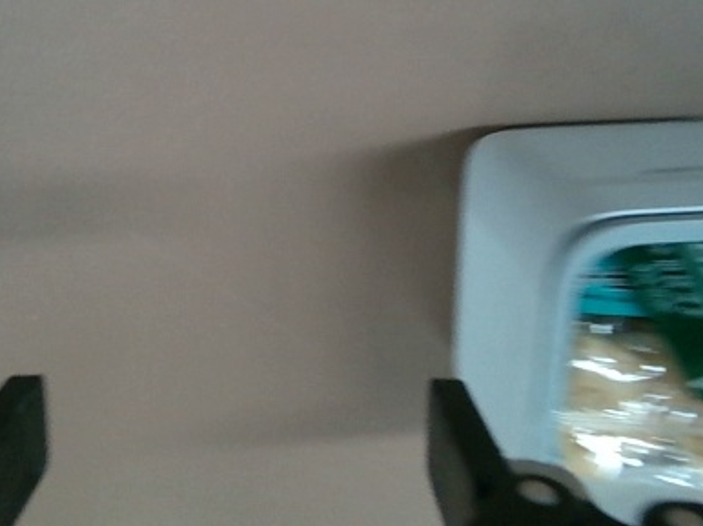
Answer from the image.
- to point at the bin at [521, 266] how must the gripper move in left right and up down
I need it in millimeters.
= right by 97, up by 17
